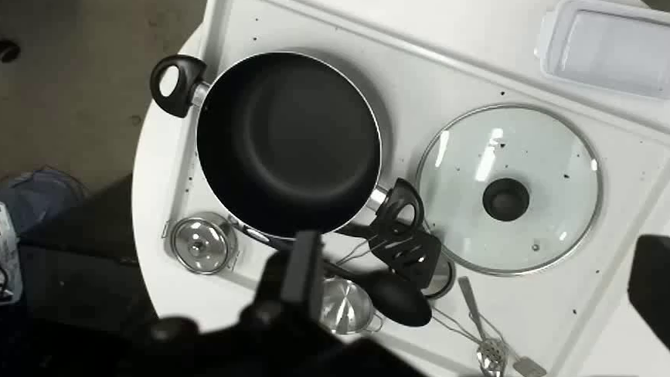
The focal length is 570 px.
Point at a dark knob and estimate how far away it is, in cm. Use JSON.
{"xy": [506, 193], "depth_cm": 74.7}
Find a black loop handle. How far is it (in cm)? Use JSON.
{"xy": [176, 102], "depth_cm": 75.0}
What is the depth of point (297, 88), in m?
0.81
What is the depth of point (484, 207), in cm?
77.3
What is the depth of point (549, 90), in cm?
73.1
